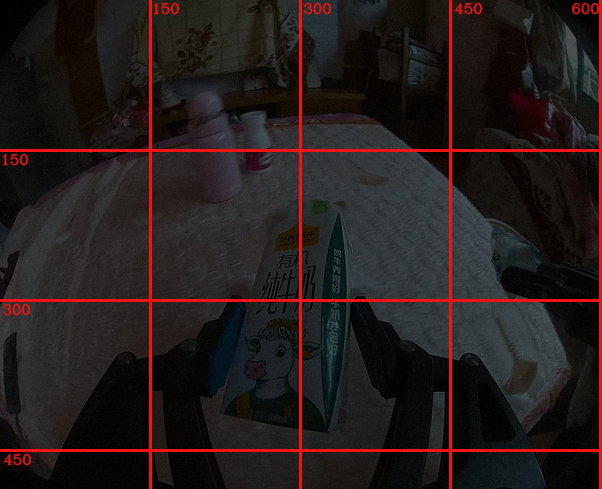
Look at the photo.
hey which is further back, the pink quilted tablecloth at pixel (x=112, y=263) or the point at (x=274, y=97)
The point at (x=274, y=97).

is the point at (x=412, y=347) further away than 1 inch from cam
Yes.

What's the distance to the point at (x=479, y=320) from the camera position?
Roughly 7.5 inches.

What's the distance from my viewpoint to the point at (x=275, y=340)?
Roughly 3.6 inches.

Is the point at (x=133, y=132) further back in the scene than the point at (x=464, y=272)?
Yes.

